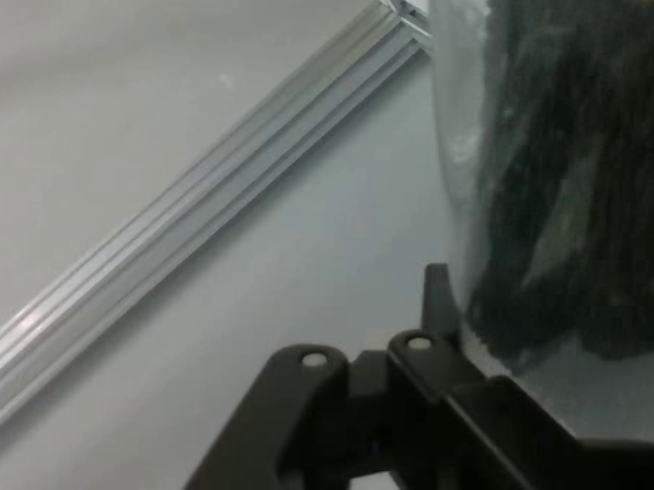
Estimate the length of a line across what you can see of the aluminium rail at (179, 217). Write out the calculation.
Actual span ≈ 7.1 cm
Edges: (160, 196), (202, 243)
Span in the image = √((202 - 160)² + (243 - 196)²) = 63 px
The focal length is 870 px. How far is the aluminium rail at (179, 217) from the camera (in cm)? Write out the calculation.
Distance = focal length × actual span / span in the image = 870 × 7.1 / 63 = 98.0 cm
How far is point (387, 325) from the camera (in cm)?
81.4
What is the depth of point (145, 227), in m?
0.970
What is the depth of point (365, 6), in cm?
105.4
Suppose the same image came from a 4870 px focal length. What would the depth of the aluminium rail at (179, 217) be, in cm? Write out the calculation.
Distance = focal length × actual span / span in the image = 4870 × 7.1 / 63 = 548.8 cm
